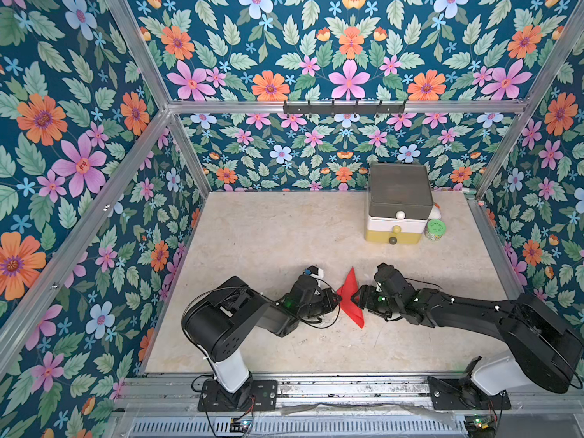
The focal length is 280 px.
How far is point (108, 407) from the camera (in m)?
0.729
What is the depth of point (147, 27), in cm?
78.1
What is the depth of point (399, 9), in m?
0.747
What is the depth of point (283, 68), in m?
0.863
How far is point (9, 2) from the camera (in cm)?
51.1
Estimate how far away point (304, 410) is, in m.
0.730
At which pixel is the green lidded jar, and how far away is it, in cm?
(435, 229), 104.5 cm
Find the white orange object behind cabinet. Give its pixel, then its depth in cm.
(436, 212), 109.5 cm
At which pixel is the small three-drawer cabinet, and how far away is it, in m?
(400, 200), 0.918 m
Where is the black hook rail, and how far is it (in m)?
(309, 108), 0.946 m
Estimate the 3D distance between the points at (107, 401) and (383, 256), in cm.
88.1
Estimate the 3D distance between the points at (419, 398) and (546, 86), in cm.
99.1
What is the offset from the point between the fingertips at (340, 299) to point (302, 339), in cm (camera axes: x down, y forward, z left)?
9.7, -7.3, 11.8
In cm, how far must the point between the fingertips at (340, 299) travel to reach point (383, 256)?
22.7
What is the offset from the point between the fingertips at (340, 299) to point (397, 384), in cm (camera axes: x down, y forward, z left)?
19.0, -14.9, -14.7
